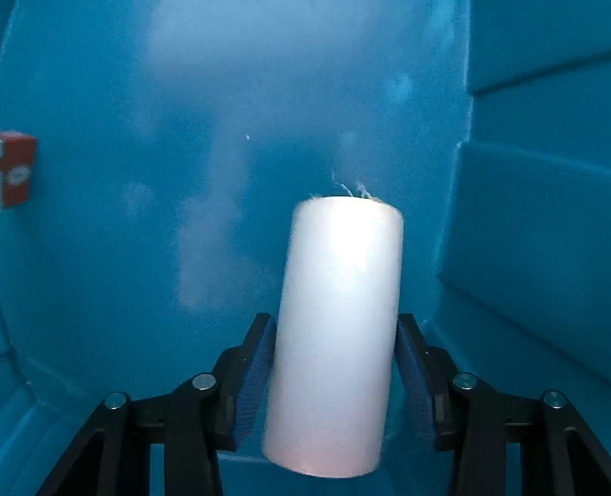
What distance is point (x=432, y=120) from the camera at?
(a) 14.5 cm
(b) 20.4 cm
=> (a)
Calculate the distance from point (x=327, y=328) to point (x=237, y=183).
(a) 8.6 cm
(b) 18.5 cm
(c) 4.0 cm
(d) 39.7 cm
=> (a)
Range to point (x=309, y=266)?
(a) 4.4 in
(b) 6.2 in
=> (a)
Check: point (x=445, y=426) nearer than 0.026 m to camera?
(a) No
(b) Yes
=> (a)
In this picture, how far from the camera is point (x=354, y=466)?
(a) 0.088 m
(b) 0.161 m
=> (a)
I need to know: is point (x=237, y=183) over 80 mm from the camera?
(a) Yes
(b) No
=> (a)
